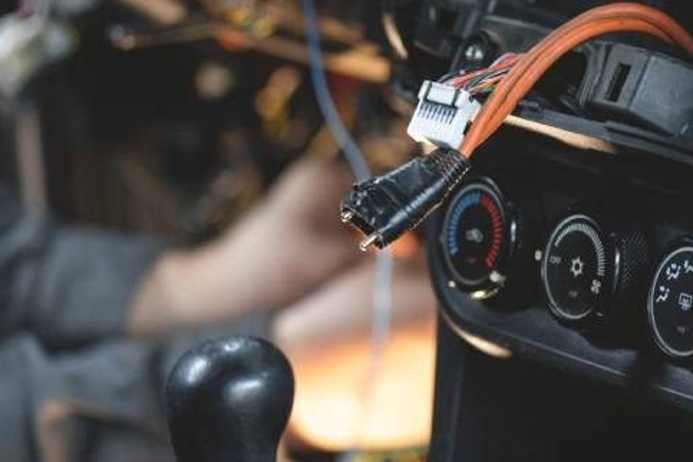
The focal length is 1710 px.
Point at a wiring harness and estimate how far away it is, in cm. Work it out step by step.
Position in the image: (504, 95)
Edges: (346, 221), (647, 6)
Apparent span = √((647 - 346)² + (221 - 6)²) = 370 px
Physical span ≈ 15.7 cm
Depth = focal length × physical span / apparent span = 1710 × 15.7 / 370 = 72.6 cm
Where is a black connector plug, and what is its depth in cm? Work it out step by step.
Position in the image: (402, 197)
Edges: (355, 225), (465, 157)
Apparent span = √((465 - 355)² + (225 - 157)²) = 129 px
Physical span ≈ 5.3 cm
Depth = focal length × physical span / apparent span = 1710 × 5.3 / 129 = 70.3 cm
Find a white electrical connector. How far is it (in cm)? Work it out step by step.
Position in the image: (442, 115)
Edges: (413, 138), (469, 93)
Apparent span = √((469 - 413)² + (138 - 93)²) = 72 px
Physical span ≈ 3.1 cm
Depth = focal length × physical span / apparent span = 1710 × 3.1 / 72 = 73.6 cm
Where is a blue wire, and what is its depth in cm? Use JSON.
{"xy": [360, 172], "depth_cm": 130.8}
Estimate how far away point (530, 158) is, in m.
0.84
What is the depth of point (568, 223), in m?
0.81
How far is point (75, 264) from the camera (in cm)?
172.9
